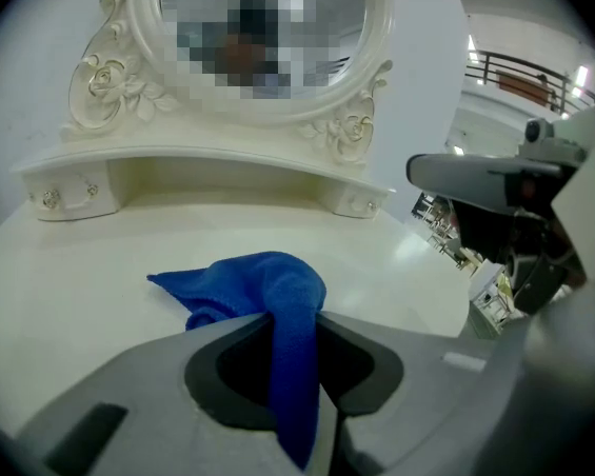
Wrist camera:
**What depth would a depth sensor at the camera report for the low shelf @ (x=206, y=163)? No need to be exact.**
About 248 mm

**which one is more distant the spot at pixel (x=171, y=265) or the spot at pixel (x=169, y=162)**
The spot at pixel (x=169, y=162)

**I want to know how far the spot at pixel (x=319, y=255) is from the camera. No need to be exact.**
About 215 mm

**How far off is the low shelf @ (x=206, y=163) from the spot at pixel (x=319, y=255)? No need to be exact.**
About 253 mm

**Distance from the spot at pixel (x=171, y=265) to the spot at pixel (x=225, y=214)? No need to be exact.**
About 116 mm

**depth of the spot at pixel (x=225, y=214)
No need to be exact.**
About 224 mm

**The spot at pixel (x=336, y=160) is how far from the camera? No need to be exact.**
About 386 mm

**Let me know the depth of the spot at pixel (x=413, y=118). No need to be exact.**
About 429 mm

